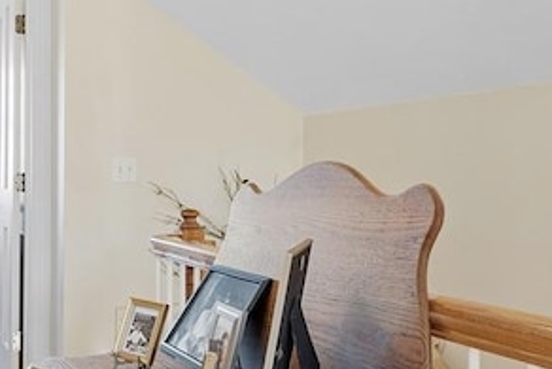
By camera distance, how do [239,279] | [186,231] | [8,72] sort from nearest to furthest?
[239,279]
[186,231]
[8,72]

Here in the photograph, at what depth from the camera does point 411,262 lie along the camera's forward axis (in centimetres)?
113

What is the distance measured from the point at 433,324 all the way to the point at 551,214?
5.00 ft

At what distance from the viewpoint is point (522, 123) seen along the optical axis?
262 centimetres

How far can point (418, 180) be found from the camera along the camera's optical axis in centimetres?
303

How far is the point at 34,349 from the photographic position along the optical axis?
3437mm

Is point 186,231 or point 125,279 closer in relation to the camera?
point 186,231

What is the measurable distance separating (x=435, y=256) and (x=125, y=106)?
148 cm

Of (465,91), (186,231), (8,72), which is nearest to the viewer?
(186,231)

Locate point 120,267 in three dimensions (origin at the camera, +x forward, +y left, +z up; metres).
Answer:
(3.33, 0.69, -0.37)

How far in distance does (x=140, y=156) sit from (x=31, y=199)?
563 millimetres

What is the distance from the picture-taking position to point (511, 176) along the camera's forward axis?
2.67m

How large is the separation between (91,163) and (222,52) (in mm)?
809

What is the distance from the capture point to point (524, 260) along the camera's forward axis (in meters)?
2.62

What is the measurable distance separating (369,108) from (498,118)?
72 centimetres

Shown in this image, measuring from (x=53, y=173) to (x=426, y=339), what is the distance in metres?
2.66

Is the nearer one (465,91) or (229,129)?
(465,91)

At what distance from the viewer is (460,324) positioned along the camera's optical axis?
1121mm

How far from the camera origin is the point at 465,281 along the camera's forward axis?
112 inches

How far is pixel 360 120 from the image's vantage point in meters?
3.39

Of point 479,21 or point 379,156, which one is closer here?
point 479,21

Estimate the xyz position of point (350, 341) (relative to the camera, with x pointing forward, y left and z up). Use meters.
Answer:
(1.23, -0.12, -0.25)

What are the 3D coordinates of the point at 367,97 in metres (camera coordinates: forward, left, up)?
(3.27, -0.38, 0.37)
